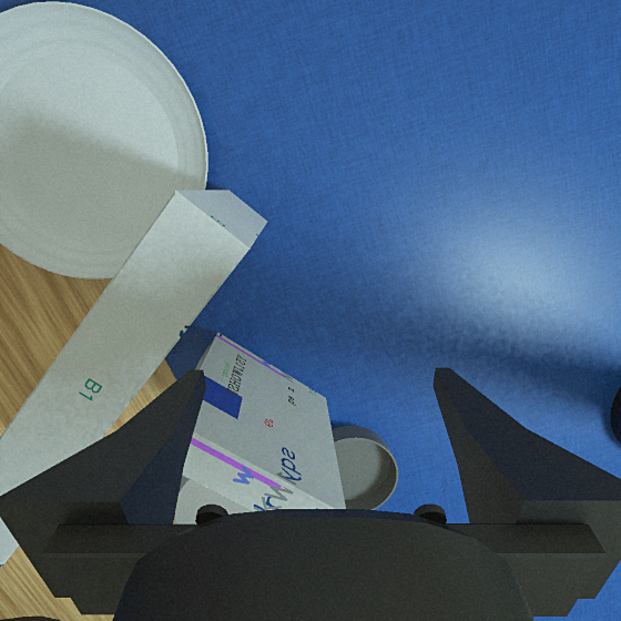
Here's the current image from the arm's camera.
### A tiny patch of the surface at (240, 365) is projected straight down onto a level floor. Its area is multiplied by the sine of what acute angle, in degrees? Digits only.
0

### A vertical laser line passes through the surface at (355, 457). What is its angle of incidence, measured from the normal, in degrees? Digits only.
0

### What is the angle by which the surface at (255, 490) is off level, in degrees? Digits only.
0

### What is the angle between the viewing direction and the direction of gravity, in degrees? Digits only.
17

